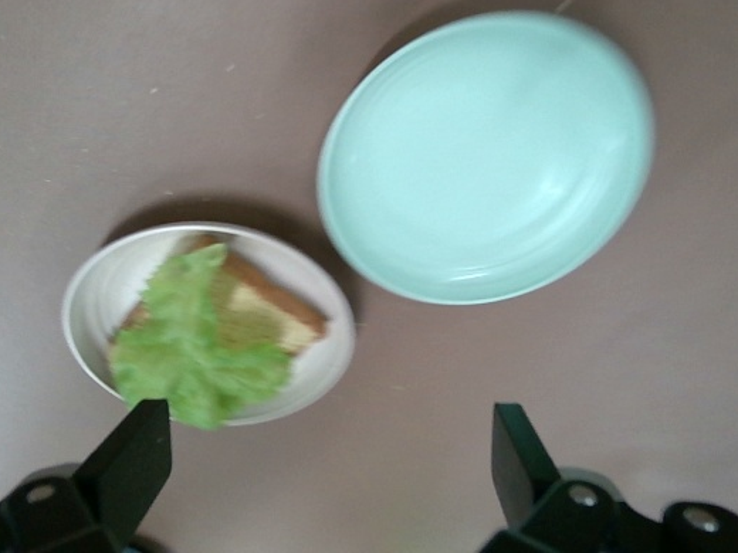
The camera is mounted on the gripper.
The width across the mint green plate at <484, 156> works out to 21.4 cm.
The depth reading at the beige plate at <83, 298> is 36.9 cm.
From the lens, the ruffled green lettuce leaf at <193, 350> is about 36.5 cm away.
